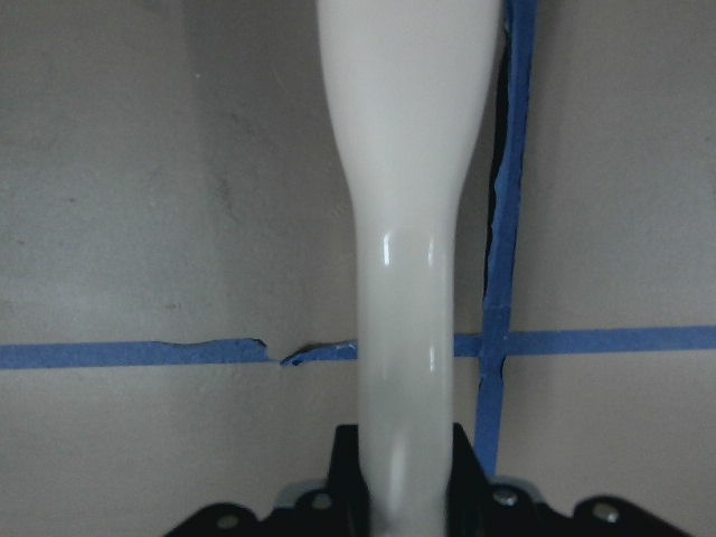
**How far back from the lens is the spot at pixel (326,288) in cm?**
18.3 cm

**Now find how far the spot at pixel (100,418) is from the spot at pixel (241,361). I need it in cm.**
6.2 cm

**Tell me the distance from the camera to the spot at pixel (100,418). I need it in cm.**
20.0 cm

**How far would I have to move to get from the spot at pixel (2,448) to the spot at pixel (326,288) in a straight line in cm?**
14.7 cm

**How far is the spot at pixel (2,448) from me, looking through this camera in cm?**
20.4 cm

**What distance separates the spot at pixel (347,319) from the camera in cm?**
18.8 cm

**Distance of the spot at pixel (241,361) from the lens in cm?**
19.3 cm

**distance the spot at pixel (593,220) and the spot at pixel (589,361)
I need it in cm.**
5.6 cm

